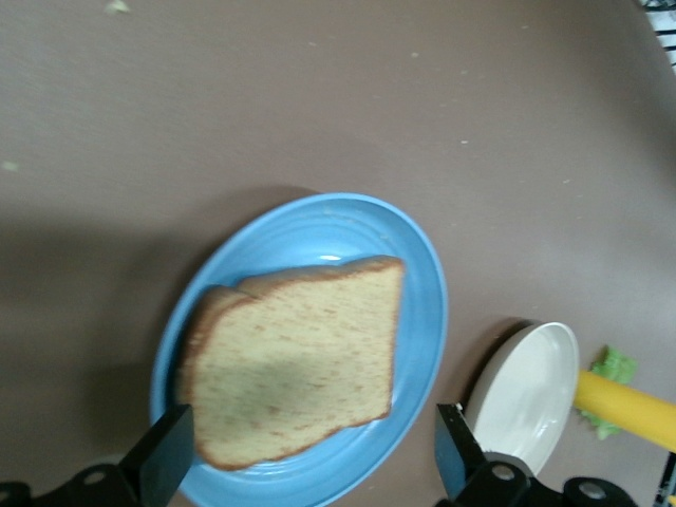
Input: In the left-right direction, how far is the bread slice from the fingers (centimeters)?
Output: Roughly 2.0 cm left.
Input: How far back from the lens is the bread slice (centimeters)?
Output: Close to 23.1 cm.
